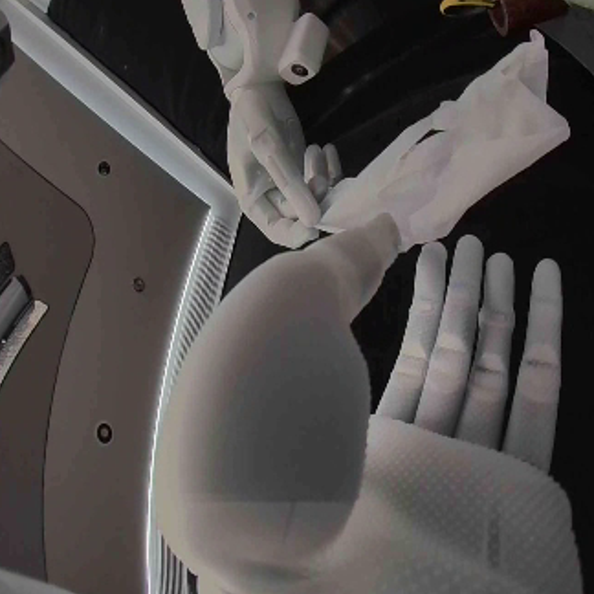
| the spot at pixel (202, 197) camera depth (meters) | 1.248 |
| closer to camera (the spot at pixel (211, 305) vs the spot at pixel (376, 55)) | spot at pixel (376, 55) |
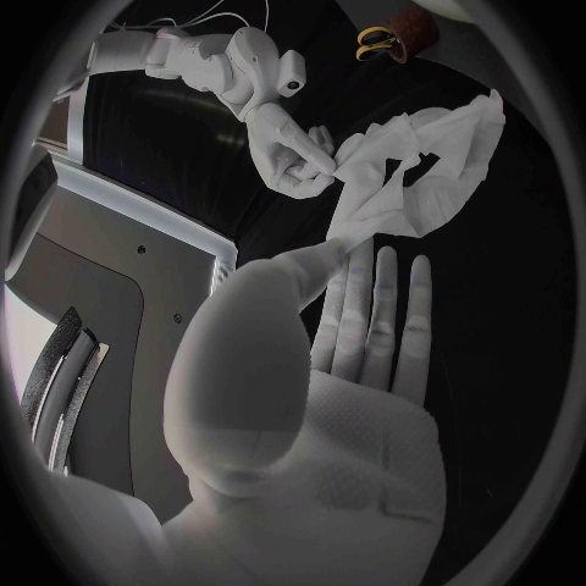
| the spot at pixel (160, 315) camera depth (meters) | 0.836 |
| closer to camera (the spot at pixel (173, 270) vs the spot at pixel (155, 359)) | spot at pixel (155, 359) |
